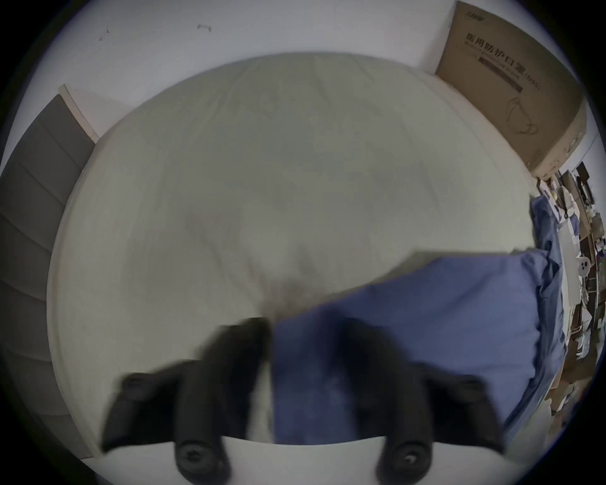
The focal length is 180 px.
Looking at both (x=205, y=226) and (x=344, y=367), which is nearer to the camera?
(x=344, y=367)

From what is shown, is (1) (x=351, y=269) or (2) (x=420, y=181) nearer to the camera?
(1) (x=351, y=269)

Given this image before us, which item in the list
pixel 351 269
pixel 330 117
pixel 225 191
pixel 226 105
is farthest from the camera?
pixel 226 105

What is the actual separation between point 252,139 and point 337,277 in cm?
16.2

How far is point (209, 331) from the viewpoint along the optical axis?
102mm

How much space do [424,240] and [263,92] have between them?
30.0cm

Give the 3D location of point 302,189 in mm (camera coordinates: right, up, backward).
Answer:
(-1, 43, -140)

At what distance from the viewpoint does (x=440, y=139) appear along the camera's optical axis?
17.7cm

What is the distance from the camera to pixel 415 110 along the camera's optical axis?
8.03 inches

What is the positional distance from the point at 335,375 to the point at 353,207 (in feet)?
0.388

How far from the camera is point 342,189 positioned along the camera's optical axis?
0.458 ft

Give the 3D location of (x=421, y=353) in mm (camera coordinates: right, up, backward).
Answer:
(83, -78, -93)

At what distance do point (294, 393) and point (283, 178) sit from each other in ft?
0.516

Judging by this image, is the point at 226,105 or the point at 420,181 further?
the point at 226,105

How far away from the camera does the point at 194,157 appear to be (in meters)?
0.160

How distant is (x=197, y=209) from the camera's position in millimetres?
135

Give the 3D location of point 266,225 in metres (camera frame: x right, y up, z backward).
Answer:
(-0.027, 0.013, -0.129)

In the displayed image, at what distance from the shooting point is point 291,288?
11.3 centimetres

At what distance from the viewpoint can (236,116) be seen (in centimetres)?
18.6

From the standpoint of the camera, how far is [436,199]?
0.139 metres

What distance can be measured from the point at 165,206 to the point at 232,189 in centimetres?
7.4

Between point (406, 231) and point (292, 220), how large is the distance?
0.090 m

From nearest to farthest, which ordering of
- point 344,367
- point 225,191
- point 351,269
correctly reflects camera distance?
1. point 344,367
2. point 351,269
3. point 225,191
